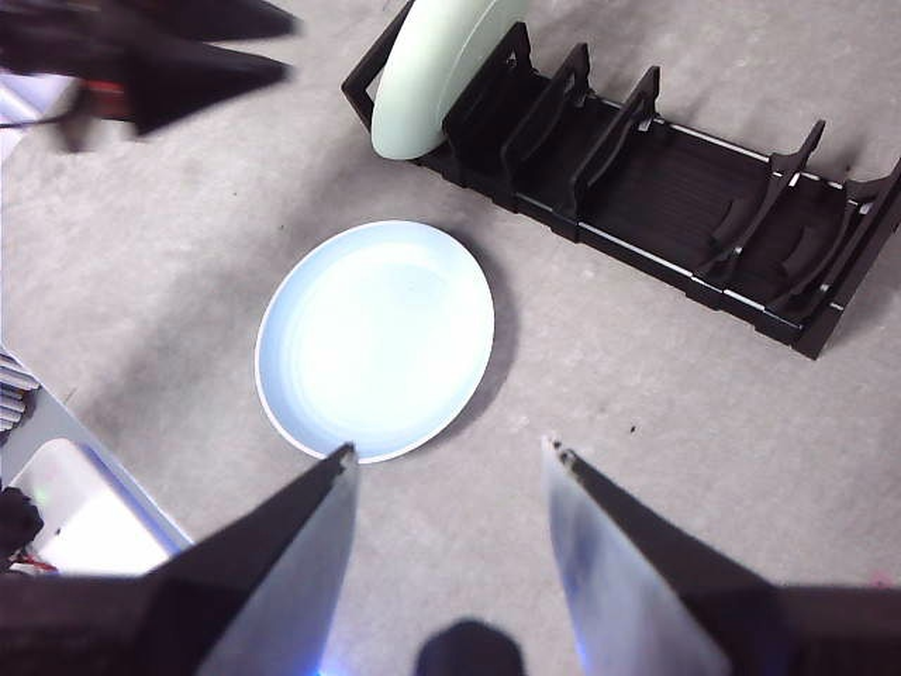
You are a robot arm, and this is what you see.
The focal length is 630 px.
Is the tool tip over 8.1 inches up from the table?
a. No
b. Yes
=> b.
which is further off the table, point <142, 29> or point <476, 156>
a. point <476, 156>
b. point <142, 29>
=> b.
